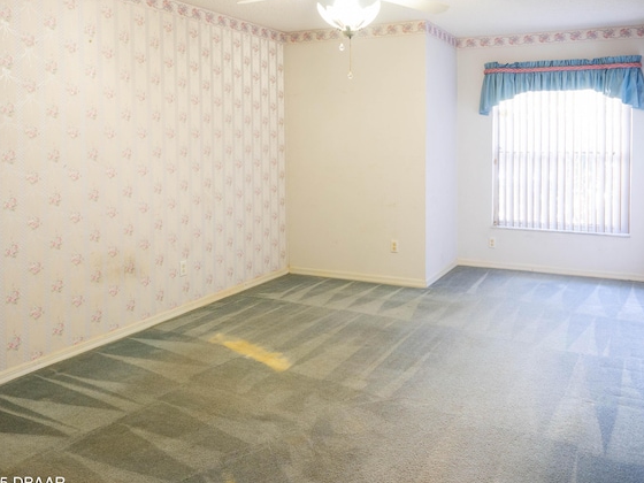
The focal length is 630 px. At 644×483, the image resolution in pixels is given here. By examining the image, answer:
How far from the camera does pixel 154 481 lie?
2.62 meters

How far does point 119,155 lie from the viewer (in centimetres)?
446

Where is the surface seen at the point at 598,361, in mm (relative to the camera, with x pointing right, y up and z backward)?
(1710, -743, -3903)

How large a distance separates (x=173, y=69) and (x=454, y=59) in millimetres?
3137

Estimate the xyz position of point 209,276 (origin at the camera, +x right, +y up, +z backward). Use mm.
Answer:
(-963, -301, -5453)

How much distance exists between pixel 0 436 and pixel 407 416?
1.96 metres

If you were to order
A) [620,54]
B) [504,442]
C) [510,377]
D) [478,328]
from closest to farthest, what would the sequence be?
[504,442] → [510,377] → [478,328] → [620,54]

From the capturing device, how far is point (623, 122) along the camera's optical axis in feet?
19.8

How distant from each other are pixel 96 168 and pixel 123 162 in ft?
0.86

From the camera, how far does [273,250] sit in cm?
637

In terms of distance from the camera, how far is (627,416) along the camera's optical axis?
3135 millimetres

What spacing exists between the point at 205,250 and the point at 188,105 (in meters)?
1.21

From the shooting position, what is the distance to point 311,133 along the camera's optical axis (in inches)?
250

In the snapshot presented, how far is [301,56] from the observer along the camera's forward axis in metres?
6.26

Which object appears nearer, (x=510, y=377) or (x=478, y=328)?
(x=510, y=377)

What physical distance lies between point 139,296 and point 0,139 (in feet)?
5.07

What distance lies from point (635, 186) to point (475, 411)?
12.5ft

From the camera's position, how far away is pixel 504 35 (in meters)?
6.34

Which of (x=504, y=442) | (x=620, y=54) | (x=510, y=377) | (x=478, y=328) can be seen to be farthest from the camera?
(x=620, y=54)

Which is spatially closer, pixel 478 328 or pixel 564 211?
pixel 478 328

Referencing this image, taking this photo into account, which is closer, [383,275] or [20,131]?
[20,131]

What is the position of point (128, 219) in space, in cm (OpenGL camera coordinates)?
(-140, 16, -457)

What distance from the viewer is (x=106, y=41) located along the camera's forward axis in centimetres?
430
